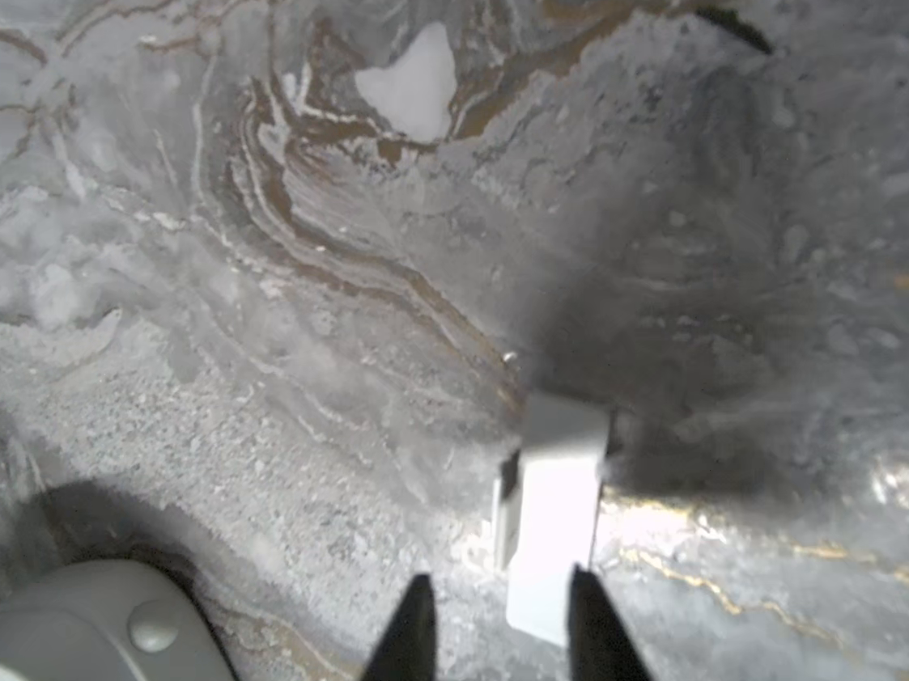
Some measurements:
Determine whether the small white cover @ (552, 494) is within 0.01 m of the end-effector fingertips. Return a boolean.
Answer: False
